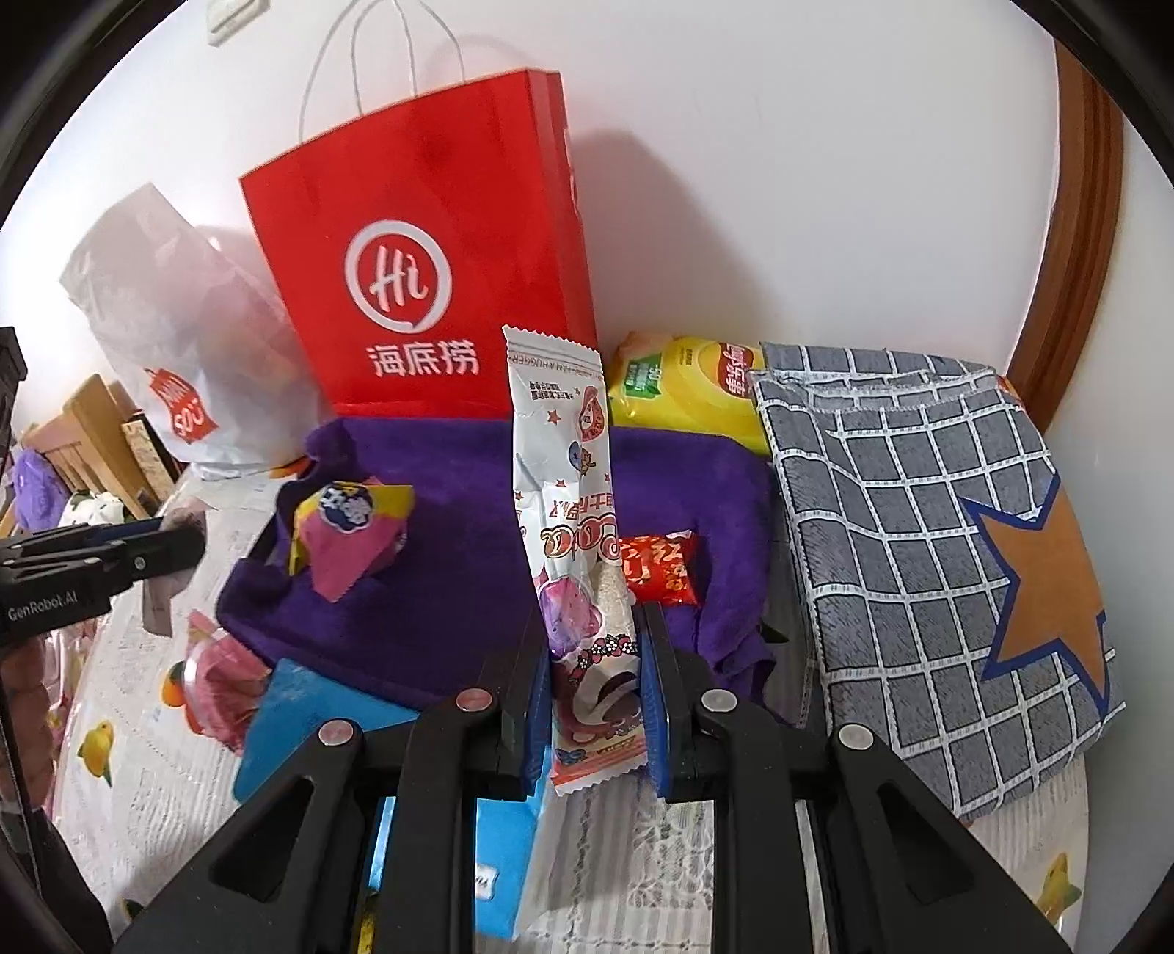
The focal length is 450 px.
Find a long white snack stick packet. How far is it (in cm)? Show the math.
Location: (569, 514)
Endpoints: (528, 561), (619, 550)
Apparent size = sqrt((619 - 528)^2 + (561 - 550)^2) = 92 px
True size ≈ 2.1 cm
Depth = focal length * true size / apparent size = 450 * 2.1 / 92 = 10.3 cm
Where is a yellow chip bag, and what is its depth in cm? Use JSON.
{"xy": [690, 390], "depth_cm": 32.0}
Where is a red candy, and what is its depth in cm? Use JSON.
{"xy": [657, 569], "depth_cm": 24.0}
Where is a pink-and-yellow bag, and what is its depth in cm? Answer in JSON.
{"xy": [349, 533], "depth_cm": 23.2}
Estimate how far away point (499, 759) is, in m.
0.07
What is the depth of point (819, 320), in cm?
34.7
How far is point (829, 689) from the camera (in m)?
0.17
